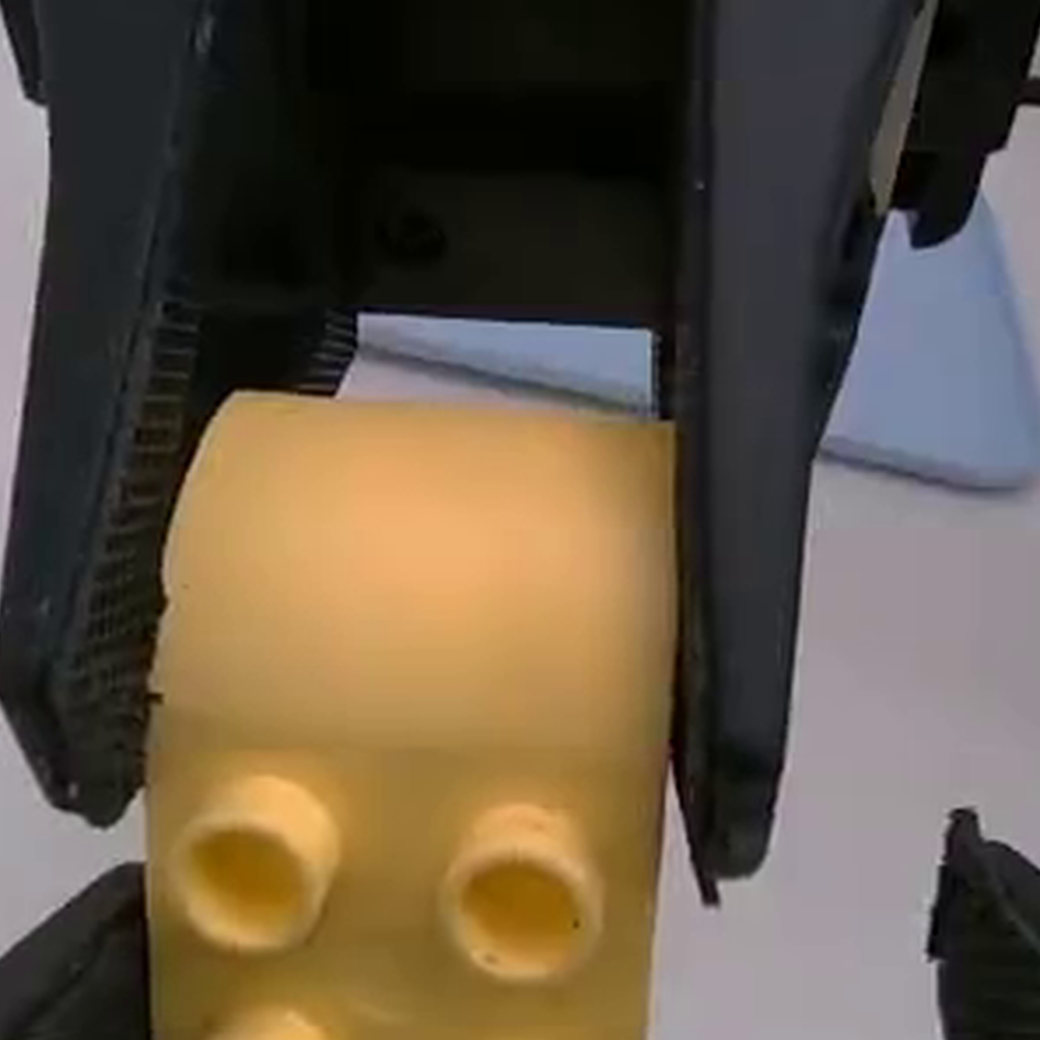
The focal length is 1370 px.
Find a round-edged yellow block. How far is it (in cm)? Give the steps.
Position in the image: (418, 593)
Endpoints: (147, 785), (665, 820)
Span in the image = √((665 − 147)² + (820 − 785)²) = 519 px
Actual span ≈ 3.0 cm
Distance = focal length × actual span / span in the image = 1370 × 3.0 / 519 = 7.9 cm
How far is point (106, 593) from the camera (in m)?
0.077
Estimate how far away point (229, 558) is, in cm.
8.0
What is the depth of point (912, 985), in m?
0.353
